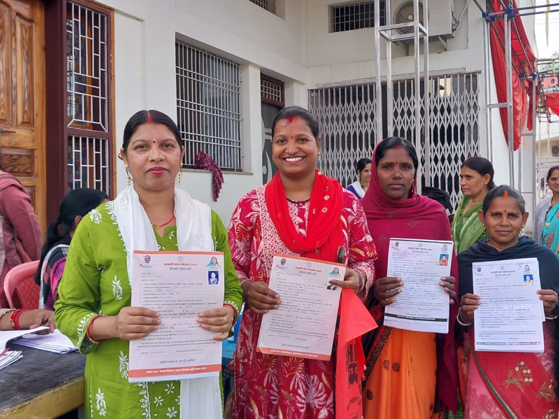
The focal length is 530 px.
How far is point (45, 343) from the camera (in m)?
1.959
